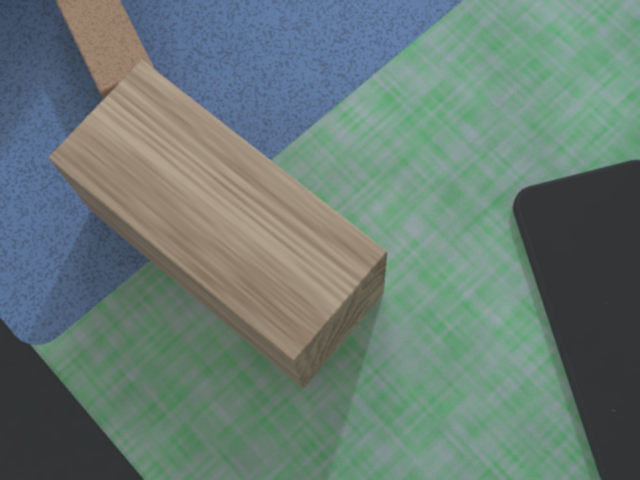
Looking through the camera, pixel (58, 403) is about 1214 mm away.
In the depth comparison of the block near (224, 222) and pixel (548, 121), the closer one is the block near (224, 222).
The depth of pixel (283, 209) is 434 mm.
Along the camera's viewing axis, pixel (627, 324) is 480 mm out.
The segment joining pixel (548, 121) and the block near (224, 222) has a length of 185 mm.
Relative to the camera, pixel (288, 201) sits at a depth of 435 mm.
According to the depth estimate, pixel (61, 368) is 493 mm from the camera.
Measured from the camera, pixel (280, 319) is 421 mm away.
